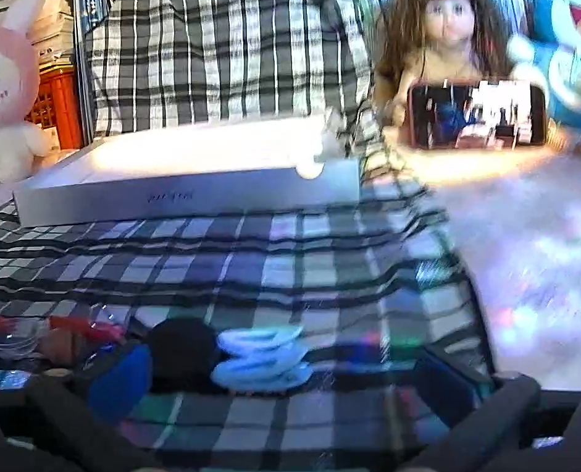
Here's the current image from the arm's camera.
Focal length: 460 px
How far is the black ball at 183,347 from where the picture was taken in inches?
Roughly 7.2 inches
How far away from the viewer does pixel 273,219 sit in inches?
Roughly 13.3 inches
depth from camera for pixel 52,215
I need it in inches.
Roughly 14.1 inches
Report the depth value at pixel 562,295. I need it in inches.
Roughly 8.3 inches
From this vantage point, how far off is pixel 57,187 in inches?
Roughly 13.8 inches
